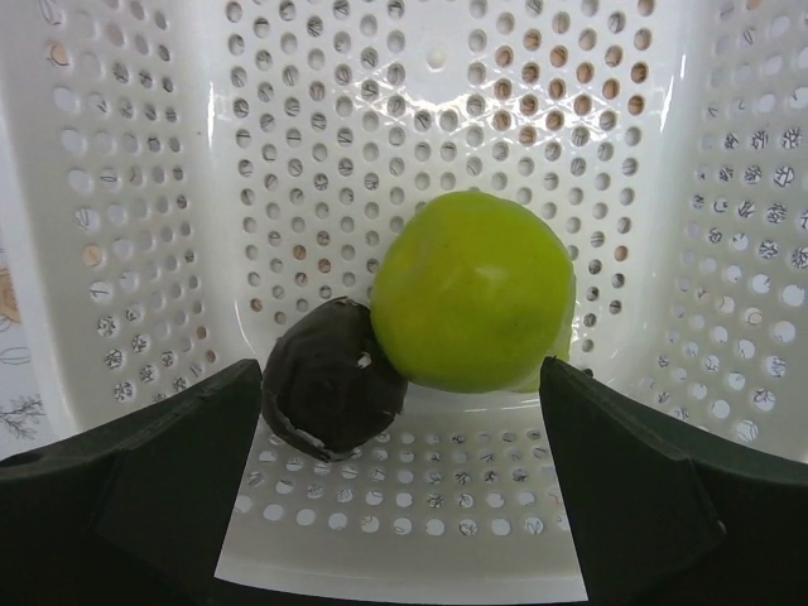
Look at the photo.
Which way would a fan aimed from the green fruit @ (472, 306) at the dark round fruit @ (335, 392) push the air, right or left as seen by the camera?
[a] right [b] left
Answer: b
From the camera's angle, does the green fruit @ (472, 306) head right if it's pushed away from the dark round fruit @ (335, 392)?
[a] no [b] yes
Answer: b
